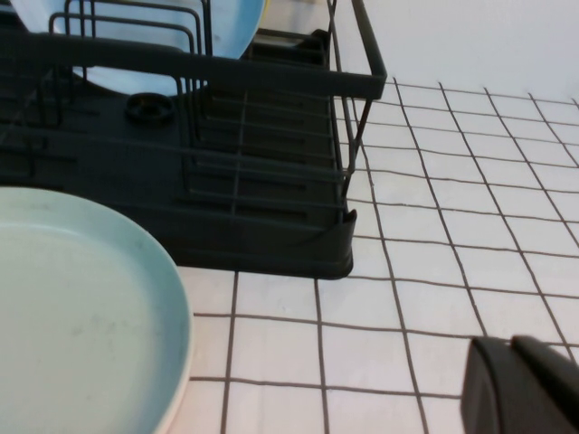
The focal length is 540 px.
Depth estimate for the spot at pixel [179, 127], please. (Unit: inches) Estimated at 16.5 in.
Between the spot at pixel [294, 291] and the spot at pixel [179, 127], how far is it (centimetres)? roughly 16.7 cm
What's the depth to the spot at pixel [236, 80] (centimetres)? Estimated at 26.2 cm.
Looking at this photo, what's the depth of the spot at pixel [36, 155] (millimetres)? Somewhere near 376 mm.
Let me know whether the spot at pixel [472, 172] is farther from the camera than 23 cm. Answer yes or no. yes
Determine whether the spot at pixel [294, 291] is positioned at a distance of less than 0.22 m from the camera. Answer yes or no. no
